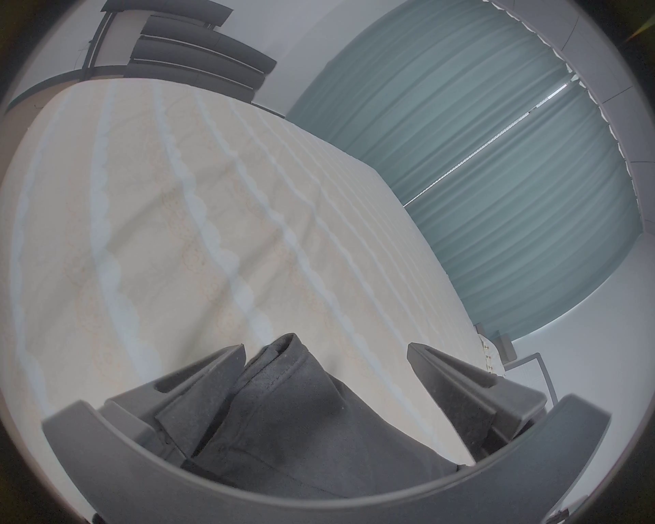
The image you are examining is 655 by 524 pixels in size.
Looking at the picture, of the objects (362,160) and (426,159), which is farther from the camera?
(362,160)

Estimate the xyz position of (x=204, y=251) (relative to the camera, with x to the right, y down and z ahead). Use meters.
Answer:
(-0.091, -0.008, 0.116)

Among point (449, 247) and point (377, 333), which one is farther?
point (449, 247)

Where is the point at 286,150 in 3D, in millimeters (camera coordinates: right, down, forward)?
(-79, -217, 305)

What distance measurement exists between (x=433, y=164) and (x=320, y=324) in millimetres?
1536

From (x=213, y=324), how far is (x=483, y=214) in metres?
1.66

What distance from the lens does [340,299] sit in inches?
7.68

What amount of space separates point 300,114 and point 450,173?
1572 mm

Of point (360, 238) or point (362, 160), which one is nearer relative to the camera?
point (360, 238)

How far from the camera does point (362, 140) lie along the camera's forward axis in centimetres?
134.8

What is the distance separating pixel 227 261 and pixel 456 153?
1625 millimetres

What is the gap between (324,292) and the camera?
0.18 meters

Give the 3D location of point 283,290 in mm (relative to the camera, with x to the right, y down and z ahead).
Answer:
(-38, 25, 150)

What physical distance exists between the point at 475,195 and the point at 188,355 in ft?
5.45

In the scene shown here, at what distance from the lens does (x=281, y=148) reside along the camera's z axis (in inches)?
11.63

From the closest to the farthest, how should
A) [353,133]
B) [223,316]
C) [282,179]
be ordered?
[223,316] → [282,179] → [353,133]

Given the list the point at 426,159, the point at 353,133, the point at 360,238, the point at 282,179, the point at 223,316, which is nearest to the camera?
the point at 223,316

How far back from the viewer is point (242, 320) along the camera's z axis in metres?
0.11

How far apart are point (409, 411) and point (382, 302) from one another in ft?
0.52

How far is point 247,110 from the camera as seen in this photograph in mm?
295

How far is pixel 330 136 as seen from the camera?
1469 mm

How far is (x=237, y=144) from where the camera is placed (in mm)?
211

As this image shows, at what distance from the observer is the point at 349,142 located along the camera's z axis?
4.614ft
